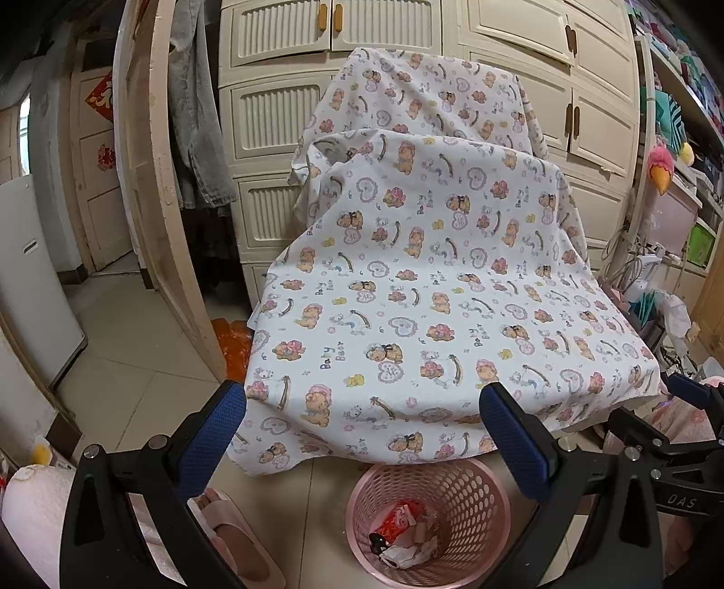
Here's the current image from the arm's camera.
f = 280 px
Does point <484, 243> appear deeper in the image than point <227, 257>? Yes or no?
No.
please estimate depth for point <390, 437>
Around 10.0 inches.
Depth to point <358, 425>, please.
Around 9.5 inches.
